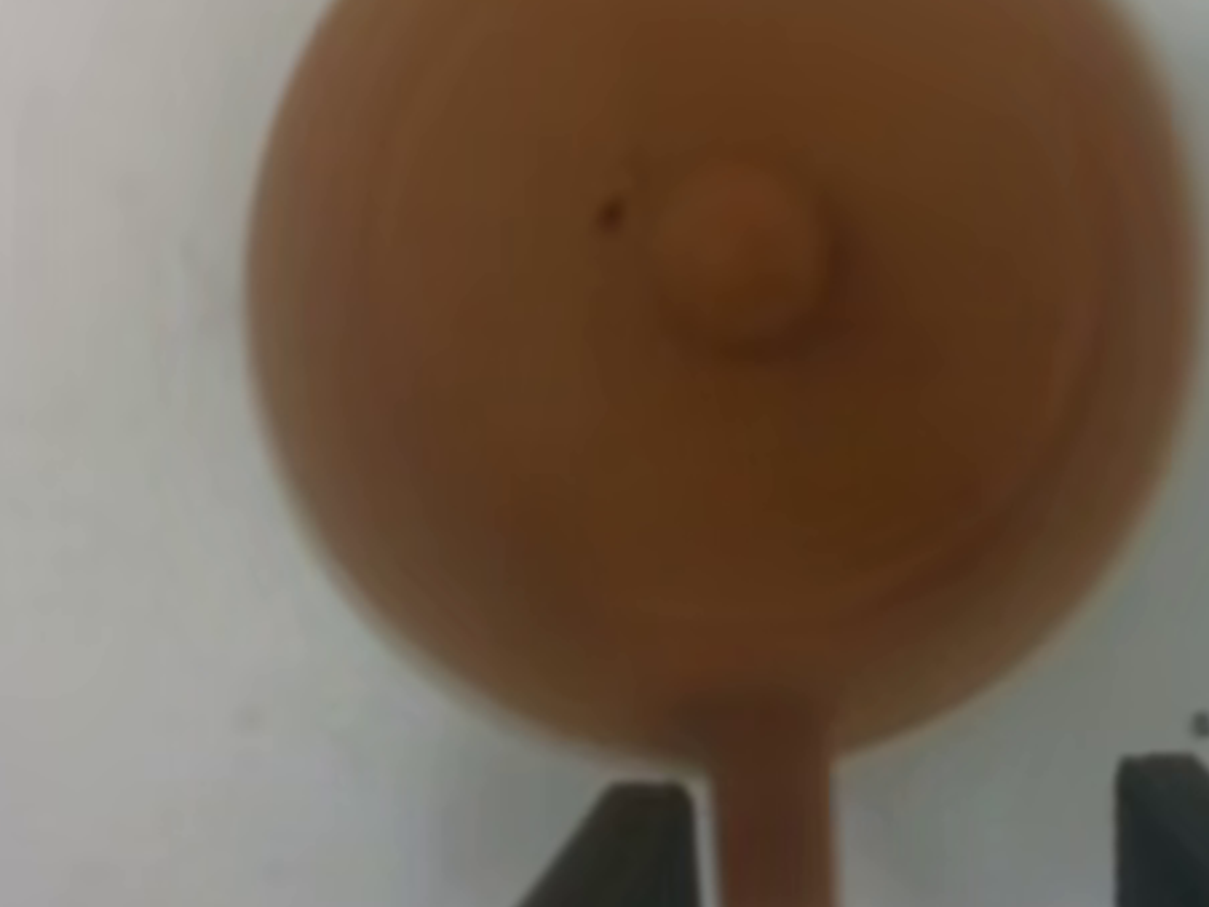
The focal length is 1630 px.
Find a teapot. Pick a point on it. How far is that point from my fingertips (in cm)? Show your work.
Where the fingertips would meet: pixel (869, 837), depth: about 12.0 cm
Teapot: pixel (726, 314), depth: about 18.5 cm
Ahead = object depth - fingertip depth = 18.5 - 12.0 = 6.5 cm
Right of the fingertips: about -1.5 cm
Down from the fingertips: about -4.3 cm
Straight-line distance = sqrt(ahead^2 + right^2 + down^2) = sqrt(6.5^2 + (-1.5)^2 + (-4.3)^2) = 7.9 cm
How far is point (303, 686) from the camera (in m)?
0.187
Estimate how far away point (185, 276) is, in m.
0.182
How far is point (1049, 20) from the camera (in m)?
0.198
